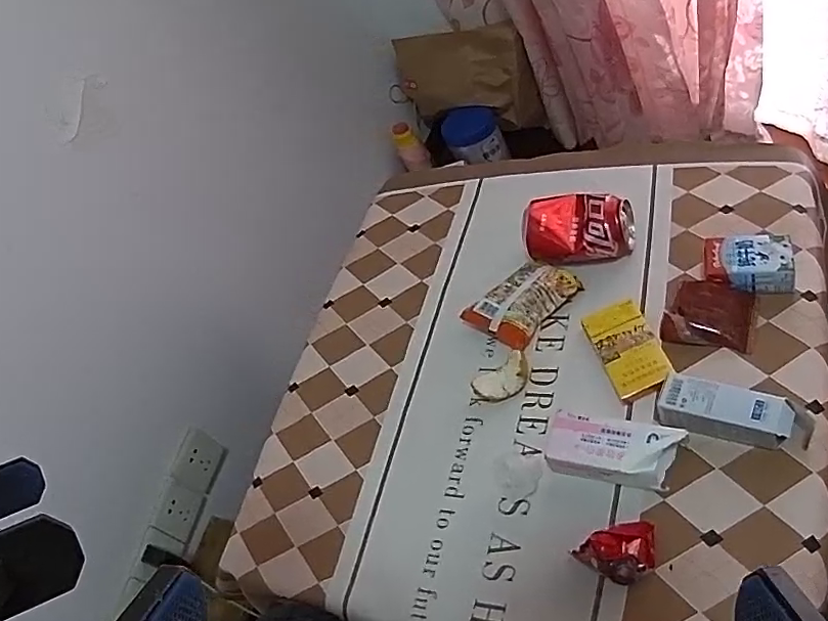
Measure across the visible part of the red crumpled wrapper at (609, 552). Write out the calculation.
Physical span ~ 6.6 cm
Endpoints: (573, 555), (656, 550)
Span in pixels = sqrt((656 - 573)**2 + (555 - 550)**2) = 83 px
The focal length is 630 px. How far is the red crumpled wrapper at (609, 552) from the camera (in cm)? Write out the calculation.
Distance = focal length * physical span / span in pixels = 630 * 6.6 / 83 = 50.1 cm
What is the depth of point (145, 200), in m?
0.84
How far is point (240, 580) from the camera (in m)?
0.61
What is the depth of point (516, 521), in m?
0.54
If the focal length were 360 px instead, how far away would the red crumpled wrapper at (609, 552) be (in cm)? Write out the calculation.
Distance = focal length * physical span / span in pixels = 360 * 6.6 / 83 = 28.6 cm
